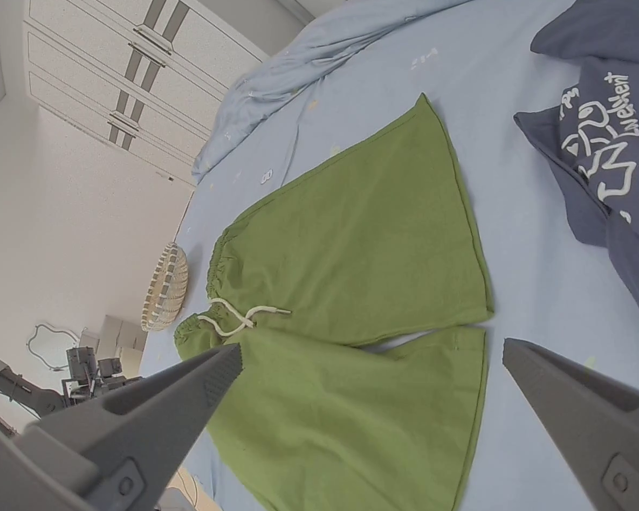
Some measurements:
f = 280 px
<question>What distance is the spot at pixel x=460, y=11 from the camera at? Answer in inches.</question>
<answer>12.0 inches</answer>
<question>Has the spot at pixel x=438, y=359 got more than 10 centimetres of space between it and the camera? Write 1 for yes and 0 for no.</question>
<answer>1</answer>
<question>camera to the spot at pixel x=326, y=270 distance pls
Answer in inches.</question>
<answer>13.0 inches</answer>
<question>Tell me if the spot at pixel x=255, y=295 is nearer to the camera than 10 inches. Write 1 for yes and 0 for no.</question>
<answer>0</answer>
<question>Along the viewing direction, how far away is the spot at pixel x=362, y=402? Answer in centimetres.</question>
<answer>22.1 centimetres</answer>
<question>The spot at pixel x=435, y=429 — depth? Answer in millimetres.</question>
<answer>178 millimetres</answer>
